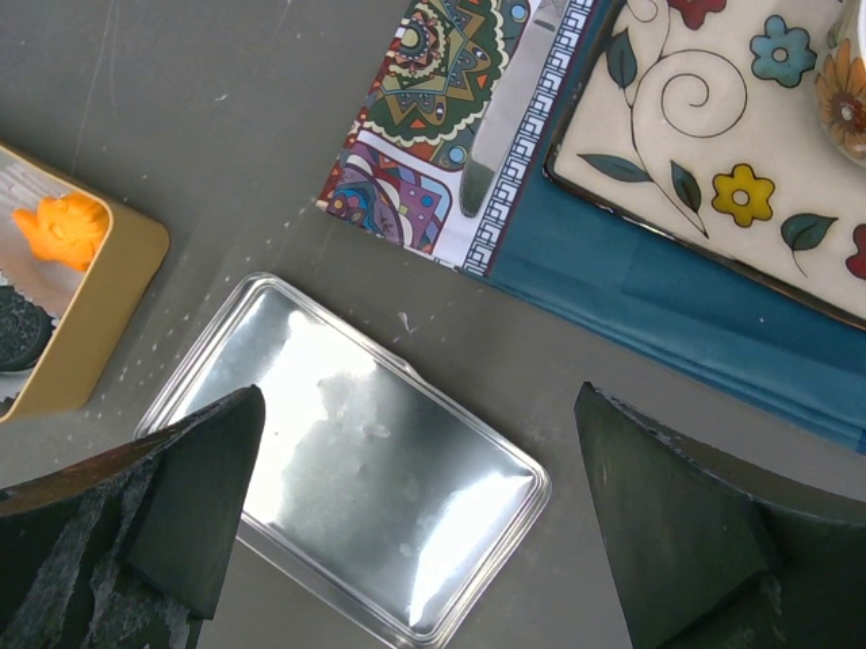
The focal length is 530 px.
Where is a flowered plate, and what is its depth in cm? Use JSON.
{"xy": [693, 135], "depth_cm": 27.4}
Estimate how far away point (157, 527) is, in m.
0.091
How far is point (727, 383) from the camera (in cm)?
27.8
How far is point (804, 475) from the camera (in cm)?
27.8
